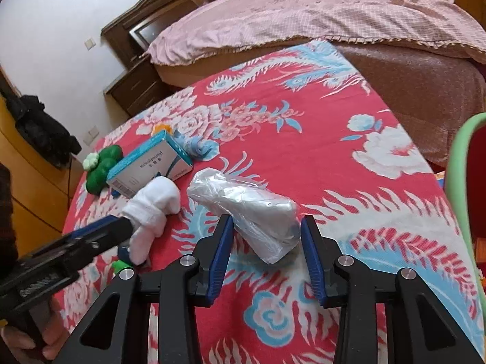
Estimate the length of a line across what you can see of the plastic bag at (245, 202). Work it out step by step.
Physical size ≈ 7.3 cm
Edges: (205, 168), (295, 245)
Size in pixels = √((295 - 205)² + (245 - 168)²) = 118 px
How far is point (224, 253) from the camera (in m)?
0.090
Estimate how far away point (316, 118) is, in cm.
19.4
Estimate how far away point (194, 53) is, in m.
0.934
